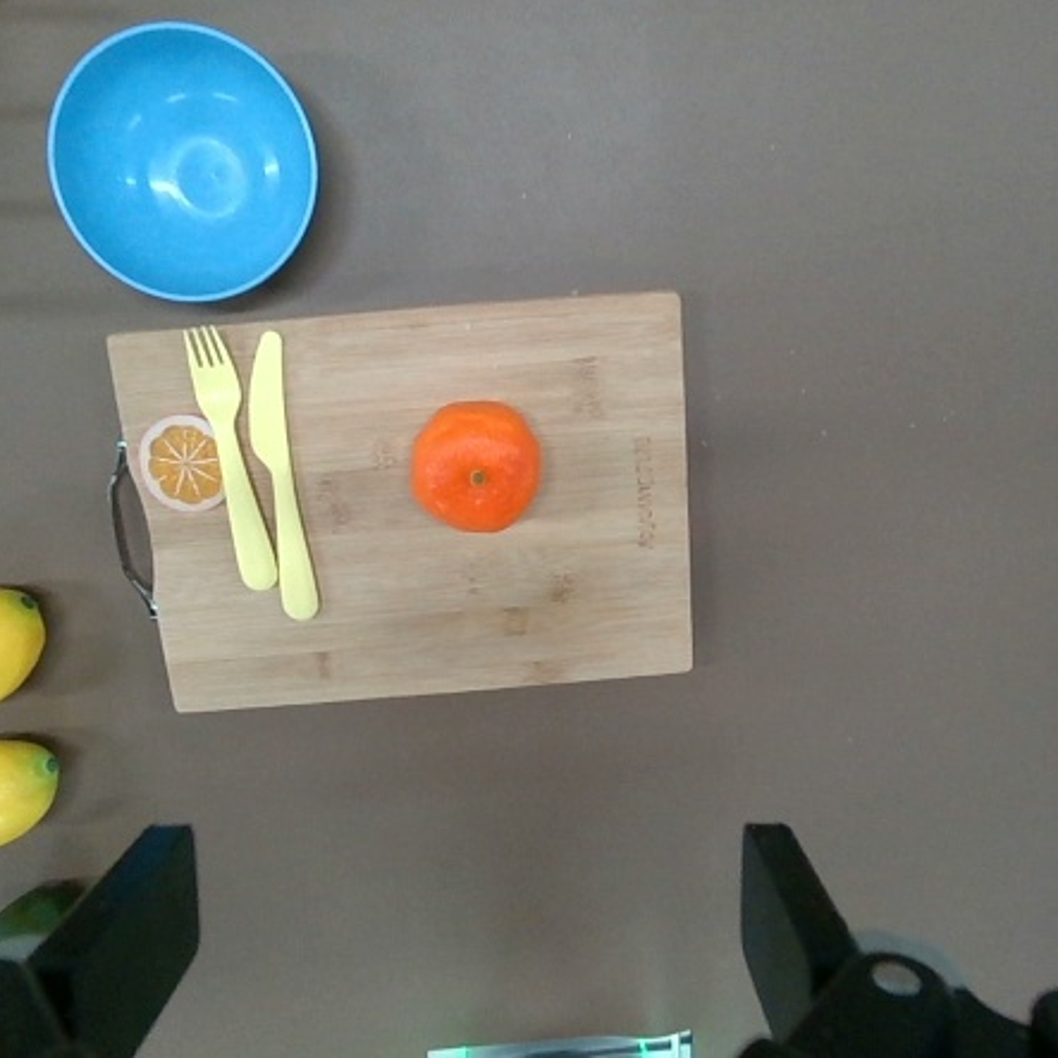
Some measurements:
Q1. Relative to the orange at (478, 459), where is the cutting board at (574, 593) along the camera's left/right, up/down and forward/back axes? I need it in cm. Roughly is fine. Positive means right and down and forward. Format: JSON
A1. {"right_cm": 5, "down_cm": 8, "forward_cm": 8}

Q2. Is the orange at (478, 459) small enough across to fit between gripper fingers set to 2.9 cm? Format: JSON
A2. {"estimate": false}

